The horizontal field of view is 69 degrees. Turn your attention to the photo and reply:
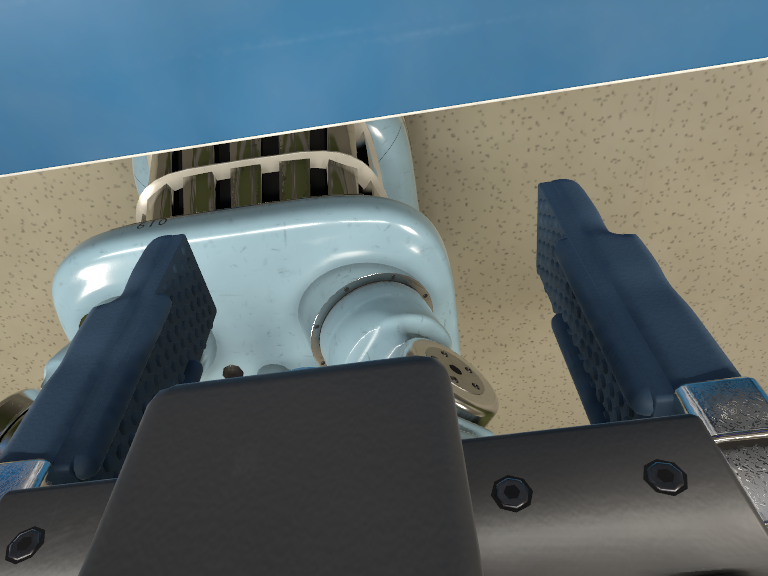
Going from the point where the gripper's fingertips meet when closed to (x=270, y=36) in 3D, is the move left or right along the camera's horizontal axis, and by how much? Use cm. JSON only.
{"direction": "left", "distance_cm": 2.8}

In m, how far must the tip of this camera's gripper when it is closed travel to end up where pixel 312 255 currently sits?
0.506

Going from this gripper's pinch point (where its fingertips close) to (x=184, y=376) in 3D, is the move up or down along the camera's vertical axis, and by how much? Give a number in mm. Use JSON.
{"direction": "down", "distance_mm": 32}

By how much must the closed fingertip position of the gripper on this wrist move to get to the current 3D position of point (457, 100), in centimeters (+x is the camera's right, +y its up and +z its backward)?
(2.8, 4.8, -1.6)

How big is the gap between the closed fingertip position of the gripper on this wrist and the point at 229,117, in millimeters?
63

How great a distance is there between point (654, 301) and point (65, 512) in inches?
3.93

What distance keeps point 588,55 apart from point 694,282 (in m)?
1.235

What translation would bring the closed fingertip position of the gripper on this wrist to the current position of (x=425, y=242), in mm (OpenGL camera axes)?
(54, 43, -502)

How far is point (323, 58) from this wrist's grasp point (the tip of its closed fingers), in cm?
5.9

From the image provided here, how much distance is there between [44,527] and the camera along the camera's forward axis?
0.072 metres

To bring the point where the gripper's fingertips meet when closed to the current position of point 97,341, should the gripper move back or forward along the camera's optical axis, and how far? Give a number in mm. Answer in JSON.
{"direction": "back", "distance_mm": 40}

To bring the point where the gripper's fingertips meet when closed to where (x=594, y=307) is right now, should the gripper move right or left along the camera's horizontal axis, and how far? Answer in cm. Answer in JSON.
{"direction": "right", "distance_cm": 4.5}

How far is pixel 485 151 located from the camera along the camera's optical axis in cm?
103.5

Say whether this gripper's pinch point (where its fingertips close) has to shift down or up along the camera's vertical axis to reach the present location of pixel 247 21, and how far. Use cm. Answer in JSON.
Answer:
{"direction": "up", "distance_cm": 6.5}

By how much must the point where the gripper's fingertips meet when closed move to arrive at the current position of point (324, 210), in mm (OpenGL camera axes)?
(-63, 78, -482)

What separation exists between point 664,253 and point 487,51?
116.3cm

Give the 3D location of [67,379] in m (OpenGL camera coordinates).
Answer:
(-0.062, -0.018, -0.110)

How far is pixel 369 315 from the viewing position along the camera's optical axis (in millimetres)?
601

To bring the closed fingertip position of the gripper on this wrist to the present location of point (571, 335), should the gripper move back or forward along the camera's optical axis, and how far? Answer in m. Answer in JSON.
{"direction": "back", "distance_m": 0.027}

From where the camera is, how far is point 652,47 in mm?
166
